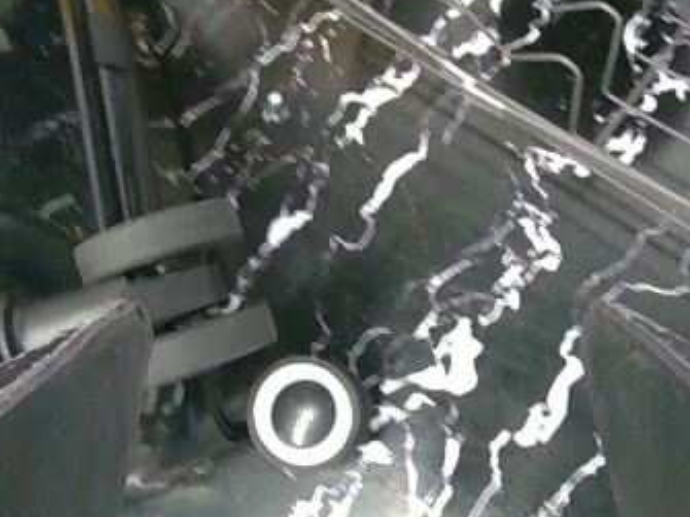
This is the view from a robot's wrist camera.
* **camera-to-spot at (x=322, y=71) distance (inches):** 19.6
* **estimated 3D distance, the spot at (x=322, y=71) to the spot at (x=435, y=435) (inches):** 9.0
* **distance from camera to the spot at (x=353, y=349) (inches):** 17.4
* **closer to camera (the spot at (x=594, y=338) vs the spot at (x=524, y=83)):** spot at (x=594, y=338)
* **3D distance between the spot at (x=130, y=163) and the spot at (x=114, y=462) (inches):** 9.1
